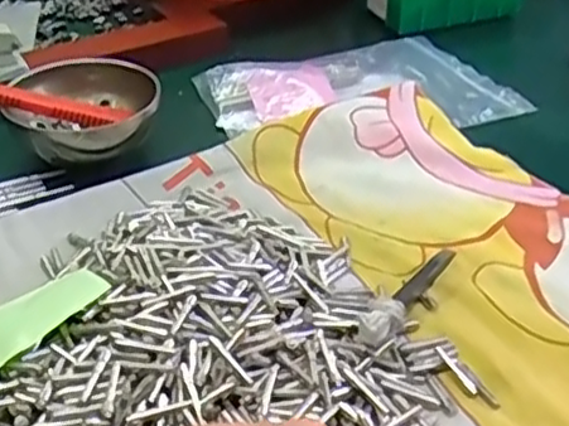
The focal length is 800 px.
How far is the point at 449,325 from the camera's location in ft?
1.405

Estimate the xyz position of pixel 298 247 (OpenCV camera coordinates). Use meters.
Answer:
(0.008, 0.020, 0.473)

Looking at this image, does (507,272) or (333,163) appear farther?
(333,163)

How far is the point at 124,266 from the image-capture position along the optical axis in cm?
42.4

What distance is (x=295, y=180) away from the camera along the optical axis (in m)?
0.542

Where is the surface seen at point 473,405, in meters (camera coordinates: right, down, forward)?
(0.090, 0.092, 0.386)

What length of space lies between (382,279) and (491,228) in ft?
0.271

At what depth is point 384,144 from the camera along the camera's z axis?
566 millimetres

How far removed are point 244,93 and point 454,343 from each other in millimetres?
290

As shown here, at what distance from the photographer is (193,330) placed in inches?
15.13

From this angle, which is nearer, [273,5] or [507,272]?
[507,272]

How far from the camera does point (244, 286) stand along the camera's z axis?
0.422m

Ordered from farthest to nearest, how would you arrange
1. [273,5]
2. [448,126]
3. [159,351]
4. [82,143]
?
[273,5], [448,126], [82,143], [159,351]

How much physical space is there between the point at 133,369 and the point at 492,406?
0.170 meters

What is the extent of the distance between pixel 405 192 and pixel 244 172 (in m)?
0.109

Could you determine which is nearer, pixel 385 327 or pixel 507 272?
pixel 385 327

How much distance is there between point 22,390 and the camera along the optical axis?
35.8cm

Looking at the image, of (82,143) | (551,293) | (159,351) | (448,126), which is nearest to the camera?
(159,351)

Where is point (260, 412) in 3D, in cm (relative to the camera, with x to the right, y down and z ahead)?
(-1.1, 9.0, 35.9)

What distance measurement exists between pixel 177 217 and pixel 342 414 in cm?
17.4

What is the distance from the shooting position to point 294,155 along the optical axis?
1.827 feet

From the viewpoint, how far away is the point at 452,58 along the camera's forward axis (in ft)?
2.299

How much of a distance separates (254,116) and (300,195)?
4.16 inches
